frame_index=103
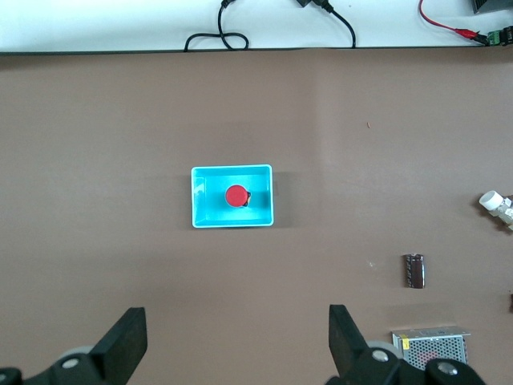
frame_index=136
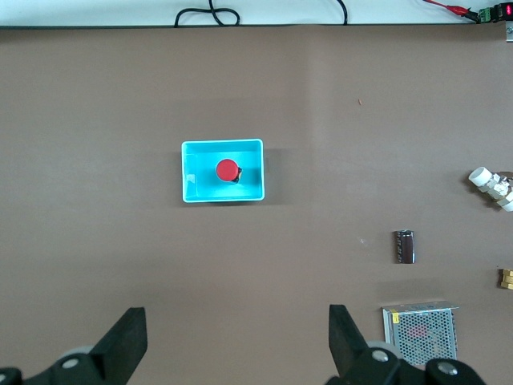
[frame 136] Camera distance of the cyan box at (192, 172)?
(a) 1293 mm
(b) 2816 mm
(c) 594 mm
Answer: c
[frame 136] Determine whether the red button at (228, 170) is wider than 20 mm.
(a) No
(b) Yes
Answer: b
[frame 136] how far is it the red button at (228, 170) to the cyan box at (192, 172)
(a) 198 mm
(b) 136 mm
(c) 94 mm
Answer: c
